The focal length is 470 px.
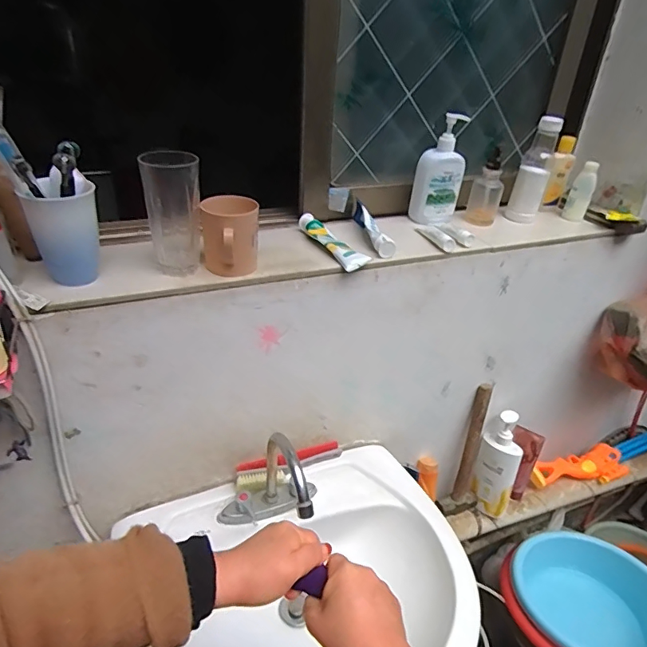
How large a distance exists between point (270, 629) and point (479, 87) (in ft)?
3.53

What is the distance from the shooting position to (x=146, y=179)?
613 millimetres

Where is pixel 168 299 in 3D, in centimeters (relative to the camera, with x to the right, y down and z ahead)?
(-21.2, -3.2, 64.0)

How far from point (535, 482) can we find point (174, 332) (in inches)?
40.83

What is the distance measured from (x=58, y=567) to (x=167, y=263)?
17.01 inches

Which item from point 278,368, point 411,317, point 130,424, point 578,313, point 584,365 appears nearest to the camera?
point 130,424

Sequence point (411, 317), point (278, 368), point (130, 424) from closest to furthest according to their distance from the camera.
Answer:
1. point (130, 424)
2. point (278, 368)
3. point (411, 317)

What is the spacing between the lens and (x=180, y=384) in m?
0.71

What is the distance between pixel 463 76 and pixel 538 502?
102.8 cm

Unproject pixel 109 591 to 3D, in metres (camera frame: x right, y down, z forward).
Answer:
(-0.168, 0.211, 0.353)

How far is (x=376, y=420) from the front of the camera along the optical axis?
3.126ft

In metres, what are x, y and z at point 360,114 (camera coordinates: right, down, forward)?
(0.066, -0.380, 0.887)

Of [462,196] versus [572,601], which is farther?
[572,601]

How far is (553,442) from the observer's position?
4.430 feet

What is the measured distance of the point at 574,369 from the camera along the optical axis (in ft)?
3.86

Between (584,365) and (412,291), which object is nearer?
(412,291)

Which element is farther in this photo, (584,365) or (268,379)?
(584,365)

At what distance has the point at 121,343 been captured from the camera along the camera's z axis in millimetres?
646

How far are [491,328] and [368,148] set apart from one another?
1.421 ft

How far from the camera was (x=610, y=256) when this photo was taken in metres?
1.04

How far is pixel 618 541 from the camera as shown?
1.61 meters

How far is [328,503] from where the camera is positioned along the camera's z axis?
85.0 centimetres

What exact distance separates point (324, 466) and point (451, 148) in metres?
0.64
